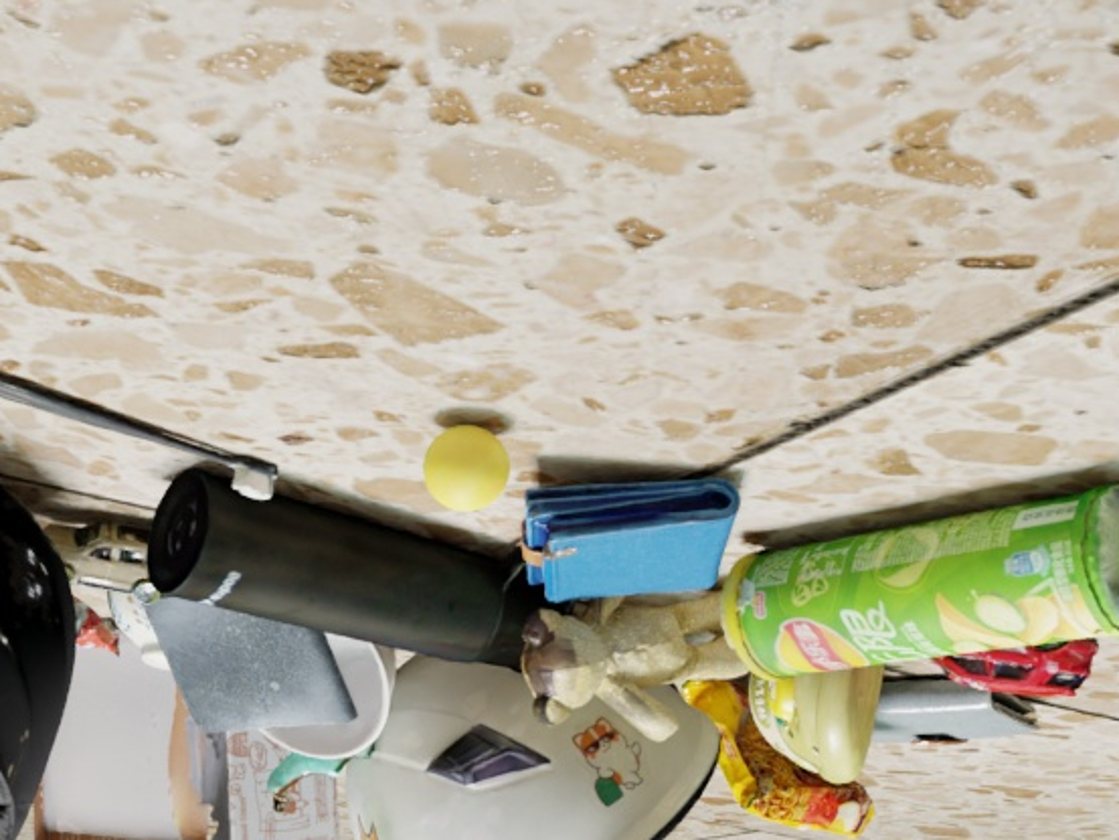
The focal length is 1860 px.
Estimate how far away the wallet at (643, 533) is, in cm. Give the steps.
Edge pixels: (522, 542), (733, 526)
Real size across the line of sight ≈ 10.9 cm
Size in the image = √((733 − 522)² + (542 − 526)²) = 212 px
Distance = focal length × real size / size in the image = 1860 × 10.9 / 212 = 95.6 cm
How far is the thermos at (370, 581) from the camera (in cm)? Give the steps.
Edge pixels: (153, 521), (524, 633)
Real size across the line of sight ≈ 21.3 cm
Size in the image = √((524 − 153)² + (633 − 521)²) = 388 px
Distance = focal length × real size / size in the image = 1860 × 21.3 / 388 = 102.1 cm
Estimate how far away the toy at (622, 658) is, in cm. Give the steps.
Edge pixels: (525, 678), (745, 665)
Real size across the line of sight ≈ 12.5 cm
Size in the image = √((745 − 525)² + (678 − 665)²) = 220 px
Distance = focal length × real size / size in the image = 1860 × 12.5 / 220 = 105.7 cm
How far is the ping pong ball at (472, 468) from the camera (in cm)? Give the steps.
Edge pixels: (466, 424), (466, 512)
Real size across the line of sight ≈ 4.1 cm
Size in the image = 512 − 424 = 88 px
Distance = focal length × real size / size in the image = 1860 × 4.1 / 88 = 86.7 cm
